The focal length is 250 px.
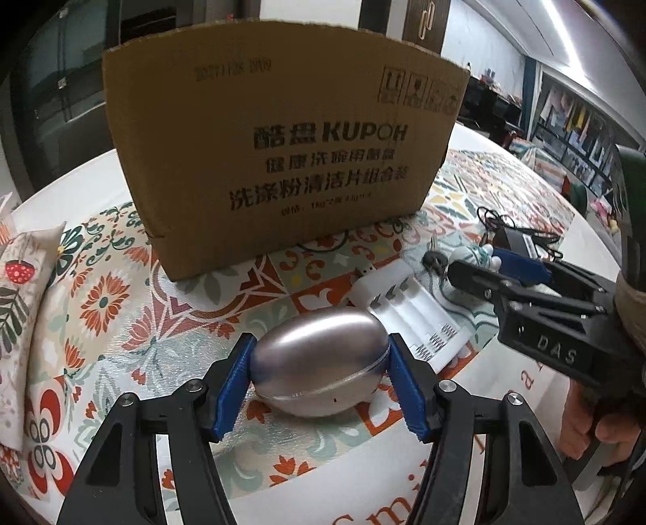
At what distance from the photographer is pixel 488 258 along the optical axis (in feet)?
0.493

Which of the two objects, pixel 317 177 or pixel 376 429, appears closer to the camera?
pixel 376 429

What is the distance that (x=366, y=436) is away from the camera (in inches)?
4.14

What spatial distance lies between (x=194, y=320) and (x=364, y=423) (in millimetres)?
115

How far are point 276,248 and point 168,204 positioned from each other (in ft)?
0.273

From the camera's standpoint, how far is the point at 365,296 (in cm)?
14.5

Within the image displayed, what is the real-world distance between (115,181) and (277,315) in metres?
0.317

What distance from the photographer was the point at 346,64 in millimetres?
88

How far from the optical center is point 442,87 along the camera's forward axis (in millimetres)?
117

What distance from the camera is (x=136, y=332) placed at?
0.125 m

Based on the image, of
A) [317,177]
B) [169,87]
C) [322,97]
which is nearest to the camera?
[169,87]

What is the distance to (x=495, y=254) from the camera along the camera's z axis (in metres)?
0.162

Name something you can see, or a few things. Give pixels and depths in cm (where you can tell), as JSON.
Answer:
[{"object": "white battery charger", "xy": [408, 319], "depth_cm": 14.3}, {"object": "cloth", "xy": [121, 323], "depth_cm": 12.6}, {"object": "silver egg", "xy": [317, 364], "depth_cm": 9.0}, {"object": "cardboard box", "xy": [279, 157], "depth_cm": 11.7}, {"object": "floral pouch", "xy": [20, 290]}]

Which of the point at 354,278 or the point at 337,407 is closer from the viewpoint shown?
the point at 337,407

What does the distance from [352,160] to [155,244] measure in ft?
0.416

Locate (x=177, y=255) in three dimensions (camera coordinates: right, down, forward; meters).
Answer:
(-0.085, -0.012, 0.131)

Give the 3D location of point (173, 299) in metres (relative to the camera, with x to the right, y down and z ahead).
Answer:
(-0.098, 0.016, 0.144)

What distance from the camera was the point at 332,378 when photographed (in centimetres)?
9.0
